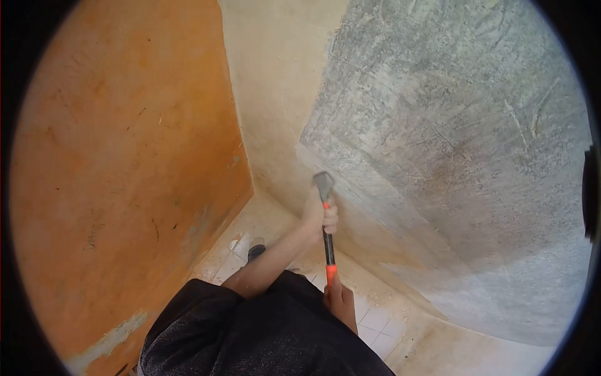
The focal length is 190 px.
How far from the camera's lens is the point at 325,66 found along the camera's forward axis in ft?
0.590

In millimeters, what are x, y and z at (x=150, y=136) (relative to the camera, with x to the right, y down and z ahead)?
(-246, -92, 227)

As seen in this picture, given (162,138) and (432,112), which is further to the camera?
(162,138)

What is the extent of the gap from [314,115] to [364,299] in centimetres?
164.1

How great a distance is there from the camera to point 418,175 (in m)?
0.227

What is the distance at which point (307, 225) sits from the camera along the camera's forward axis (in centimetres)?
38.2

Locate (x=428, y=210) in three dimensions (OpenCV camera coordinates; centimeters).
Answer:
(20.5, 2.6, 26.8)

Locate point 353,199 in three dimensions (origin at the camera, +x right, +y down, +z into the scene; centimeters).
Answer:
(11.6, 1.1, 43.8)

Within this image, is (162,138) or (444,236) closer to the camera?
(162,138)

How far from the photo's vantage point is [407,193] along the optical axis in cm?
27.8

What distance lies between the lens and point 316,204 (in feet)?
1.300

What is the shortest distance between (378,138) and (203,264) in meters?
1.385

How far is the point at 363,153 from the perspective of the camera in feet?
0.906

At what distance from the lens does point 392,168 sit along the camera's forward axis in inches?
10.10

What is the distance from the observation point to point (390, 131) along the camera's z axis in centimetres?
20.4

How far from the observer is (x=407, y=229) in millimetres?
377

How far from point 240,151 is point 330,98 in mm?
483

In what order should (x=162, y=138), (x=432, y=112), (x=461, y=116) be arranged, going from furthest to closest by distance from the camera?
(x=162, y=138) → (x=432, y=112) → (x=461, y=116)

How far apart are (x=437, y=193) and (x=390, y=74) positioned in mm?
175

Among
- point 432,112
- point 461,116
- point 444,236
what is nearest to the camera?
point 461,116

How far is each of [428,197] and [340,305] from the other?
0.279 m

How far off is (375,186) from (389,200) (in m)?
0.041
